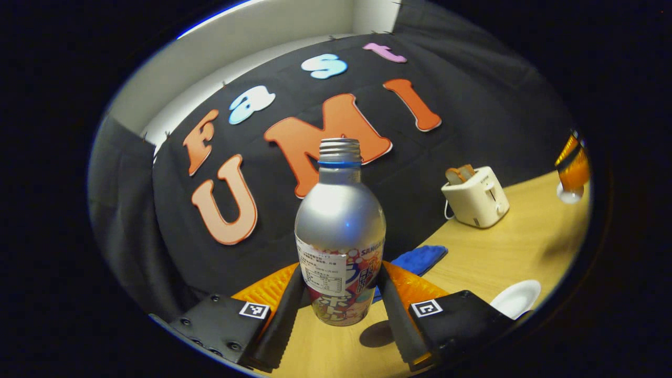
sensor-to-pixel [416, 116] distance (inches) = 22
pixel [249, 231] camera range (inches) = 19
depth to pixel [248, 117] (inches) = 24
camera-to-pixel [376, 188] distance (inches) = 21
pixel [428, 79] observed depth (inches) = 20
